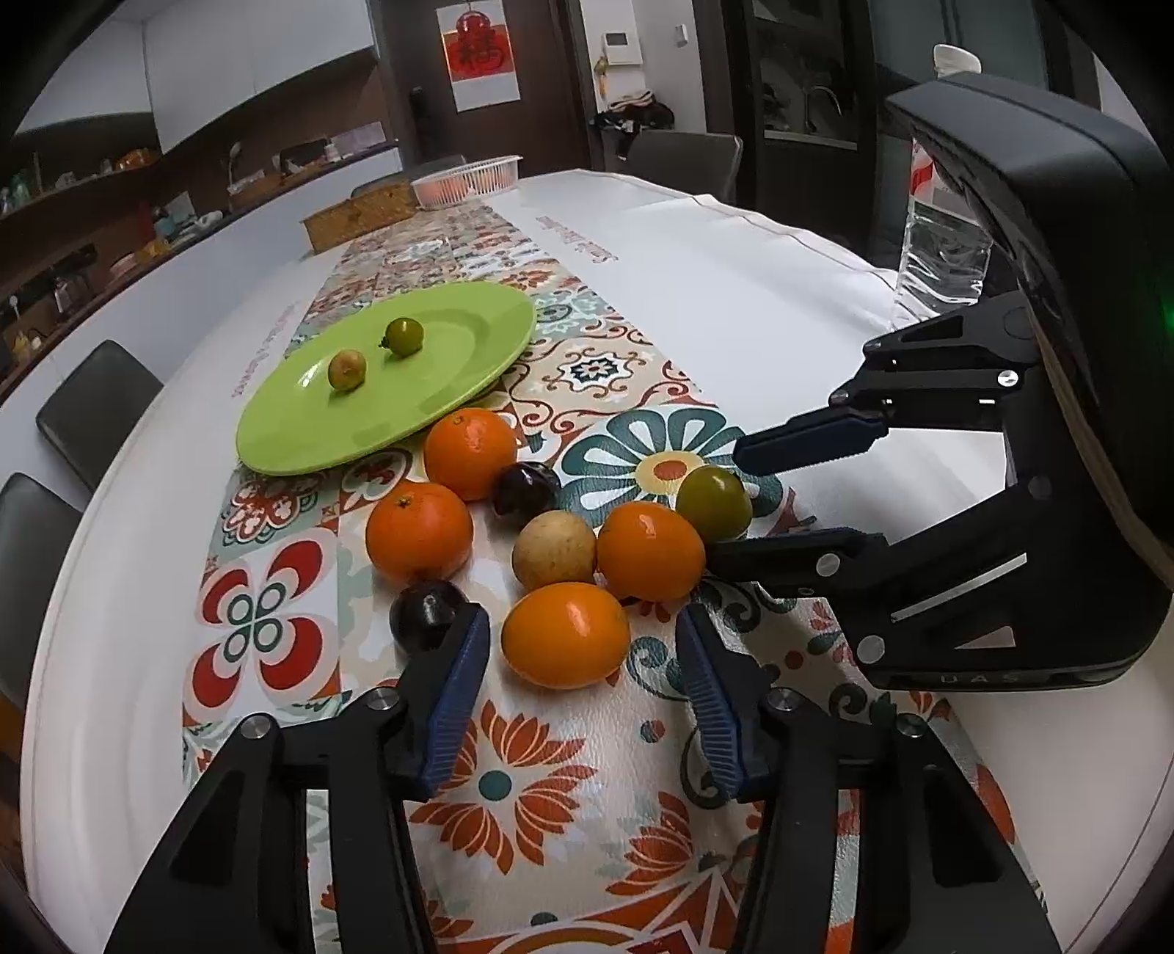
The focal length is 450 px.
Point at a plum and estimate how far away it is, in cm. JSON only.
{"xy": [428, 613], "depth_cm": 13.1}
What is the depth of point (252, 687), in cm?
13.6
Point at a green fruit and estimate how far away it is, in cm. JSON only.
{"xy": [714, 503], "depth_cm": 14.3}
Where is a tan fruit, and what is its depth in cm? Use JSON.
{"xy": [555, 549], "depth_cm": 13.8}
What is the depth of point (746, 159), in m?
1.433
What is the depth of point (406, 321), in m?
0.272
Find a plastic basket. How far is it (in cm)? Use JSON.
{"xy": [467, 180], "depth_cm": 75.3}
